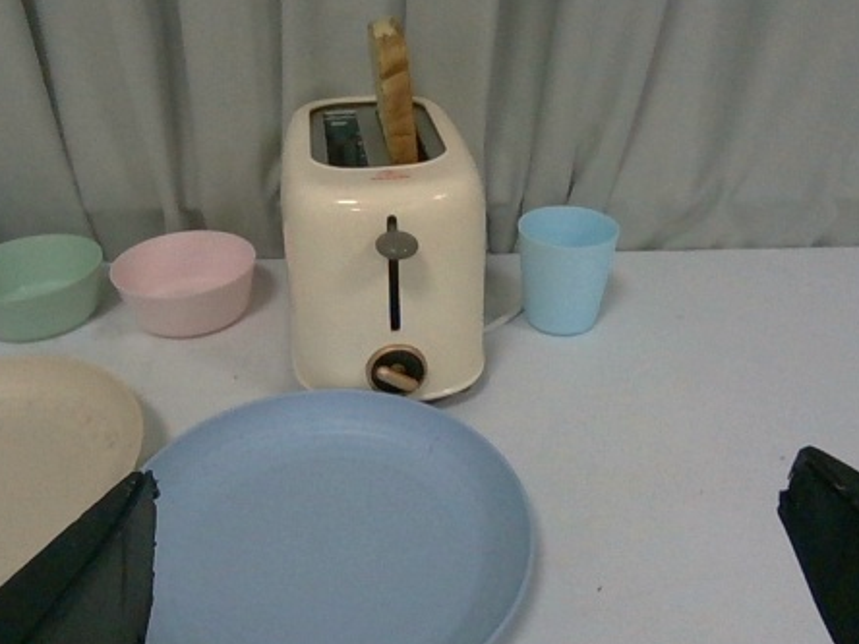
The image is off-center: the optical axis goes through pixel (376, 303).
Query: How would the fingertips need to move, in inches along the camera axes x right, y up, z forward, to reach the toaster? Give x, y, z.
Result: (-0.1, 2.3, 13.6)
